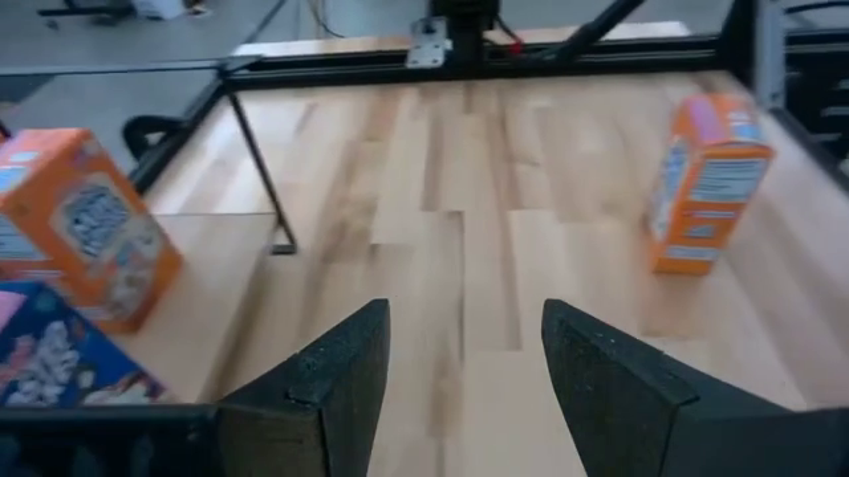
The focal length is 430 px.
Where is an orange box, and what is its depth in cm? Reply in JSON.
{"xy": [718, 159], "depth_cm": 27.7}
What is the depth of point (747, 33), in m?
0.55
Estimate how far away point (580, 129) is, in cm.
51.4
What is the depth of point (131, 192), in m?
0.29
